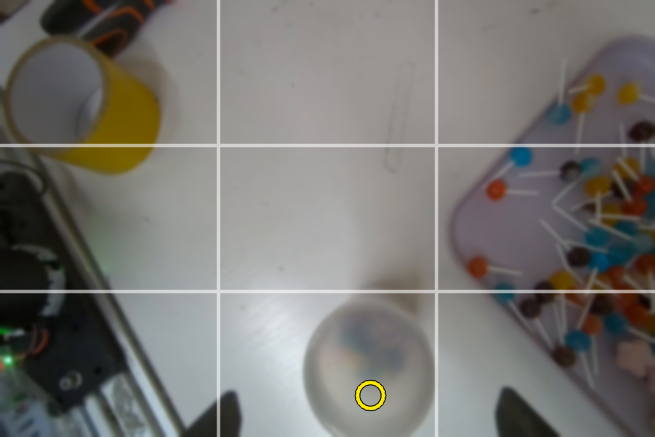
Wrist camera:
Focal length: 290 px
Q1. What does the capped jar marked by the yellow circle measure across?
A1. 5.5 centimetres

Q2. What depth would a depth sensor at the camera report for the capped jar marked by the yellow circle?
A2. 11.8 centimetres

